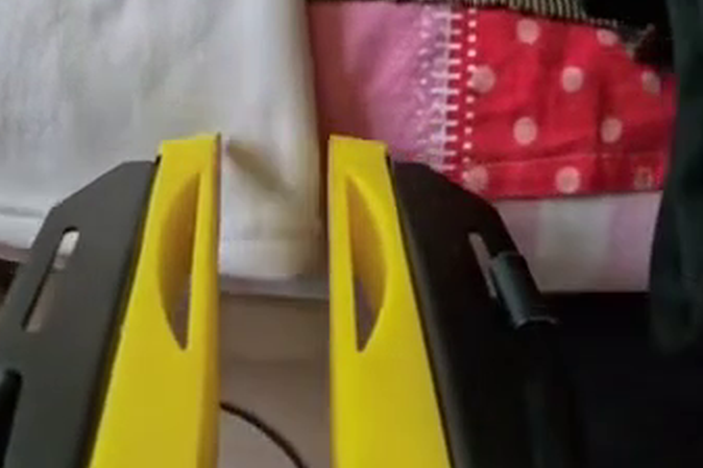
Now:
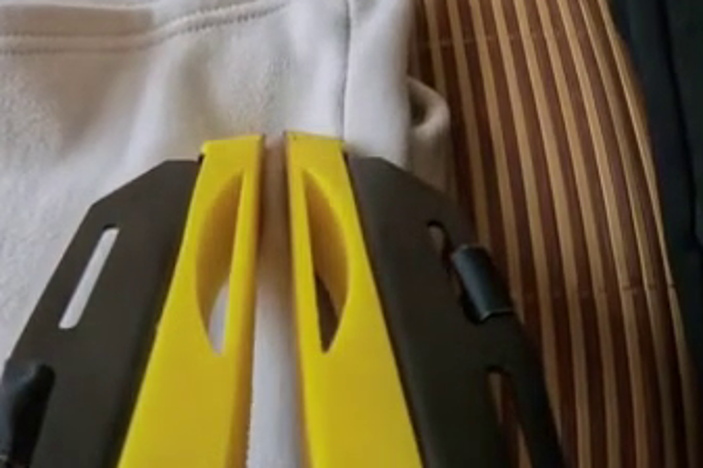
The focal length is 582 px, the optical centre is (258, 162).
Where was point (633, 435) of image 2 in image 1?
out of view
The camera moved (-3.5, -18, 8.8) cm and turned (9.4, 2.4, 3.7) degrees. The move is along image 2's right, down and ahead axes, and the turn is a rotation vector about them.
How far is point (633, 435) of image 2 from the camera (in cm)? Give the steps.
Same point in image 1: out of view, so can't triangulate
Estimated depth ≈ 12.0 cm
